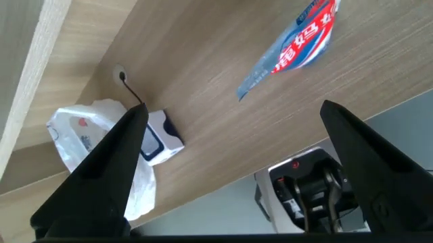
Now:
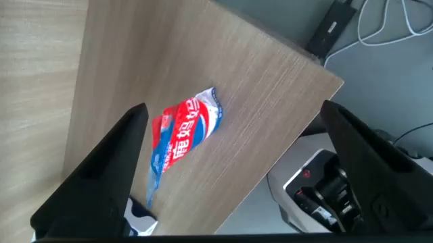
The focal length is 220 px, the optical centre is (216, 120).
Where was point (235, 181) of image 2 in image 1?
[300, 124]
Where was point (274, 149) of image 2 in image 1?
[364, 102]
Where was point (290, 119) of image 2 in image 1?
[403, 74]
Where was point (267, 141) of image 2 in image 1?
[361, 90]
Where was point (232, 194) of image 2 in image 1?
[289, 137]
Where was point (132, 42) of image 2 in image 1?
out of view
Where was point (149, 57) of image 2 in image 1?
out of view
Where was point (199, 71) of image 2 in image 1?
out of view
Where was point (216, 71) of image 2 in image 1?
out of view
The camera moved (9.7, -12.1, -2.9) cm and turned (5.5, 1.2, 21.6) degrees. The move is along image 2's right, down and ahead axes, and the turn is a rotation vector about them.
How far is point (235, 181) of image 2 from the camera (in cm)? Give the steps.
Same point in image 1: (300, 124)
Lens distortion: small
Corrected for the turn = (300, 124) rotated by (-5.5, -1.2, -21.6) degrees = (294, 114)
Shift in y = 114 - 181 = -67 px
Pixels from centre = 114 - 120 = -6 px
Depth = (focal length * move down - pixels from centre * move ahead) / shift = (220 * (-12.1) - (-6) * (-2.9)) / (-67) = (-2662 - 17.4) / (-67) = -2679.4 / (-67) = 40.0 cm
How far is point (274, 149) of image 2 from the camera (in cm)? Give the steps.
Same point in image 1: (364, 102)
Lens distortion: small
Corrected for the turn = (364, 102) rotated by (-5.5, -1.2, -21.6) degrees = (343, 72)
Shift in y = 72 - 149 = -77 px
Pixels from centre = 72 - 120 = -48 px
Depth = (focal length * move down - pixels from centre * move ahead) / shift = (220 * (-12.1) - (-48) * (-2.9)) / (-77) = (-2662 - 139.2) / (-77) = -2801.2 / (-77) = 36.4 cm
